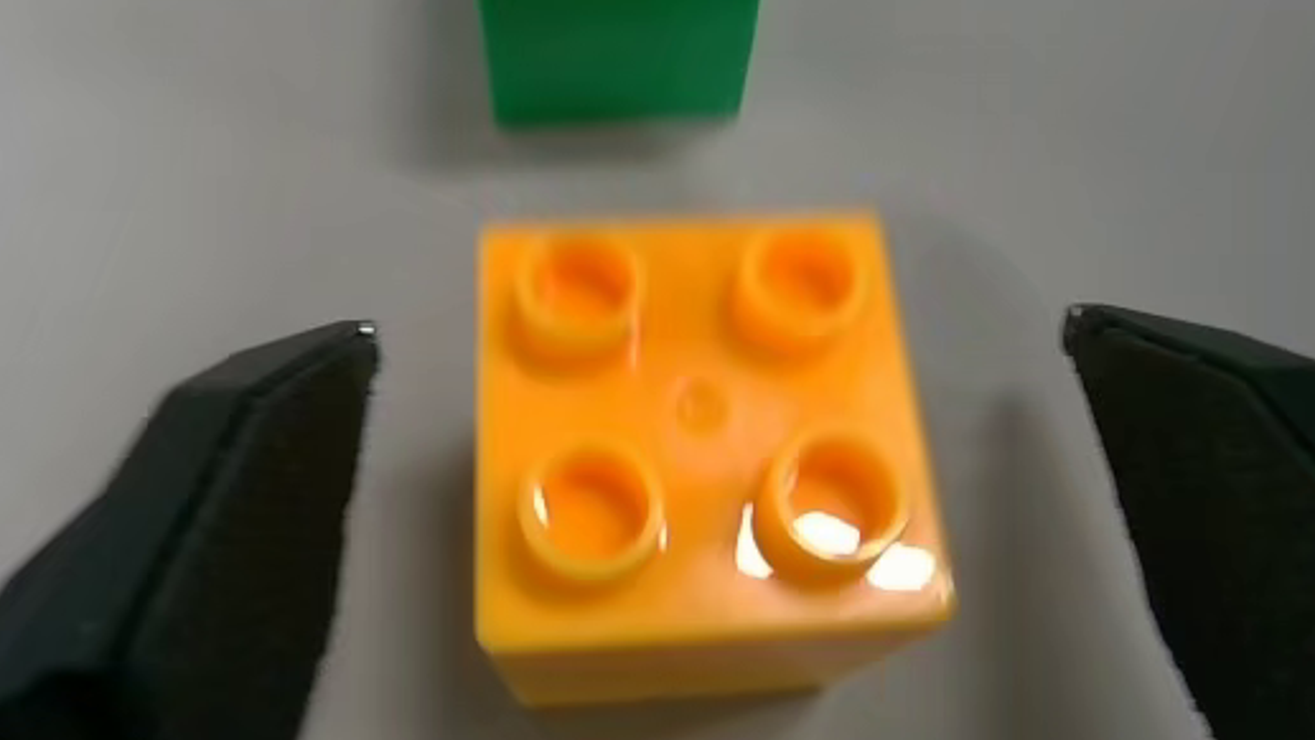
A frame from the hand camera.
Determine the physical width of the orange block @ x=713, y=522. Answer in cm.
3.6 centimeters

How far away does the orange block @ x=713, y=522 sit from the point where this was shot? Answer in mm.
78 millimeters

